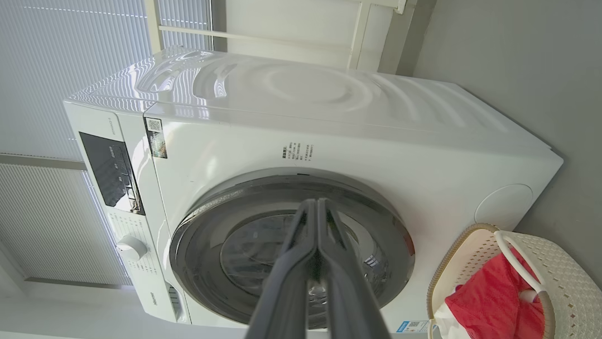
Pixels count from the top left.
[request] Please tell me whether the machine at 341,130 or the point at 514,65 is farther from the camera. Tell me briefly.
[reply] Probably the point at 514,65.
[request] camera to the point at 370,89 distance pls
Tell me briefly.
[reply] The depth is 645 millimetres.
[request] Work out how far the point at 471,306 is from the camera's viewpoint. Tell me briefly.
[reply] Around 457 millimetres.
[request] For this image, determine the depth of the point at 48,85. Tell me briefly.
[reply] Depth: 1362 millimetres.
[request] Which one is less deep in the scene, the point at 87,103 or the point at 220,281? Tell me briefly.
[reply] The point at 87,103 is closer to the camera.
[request] Need depth of the point at 128,84 from the camera. Tell me briefly.
[reply] The depth is 492 millimetres.
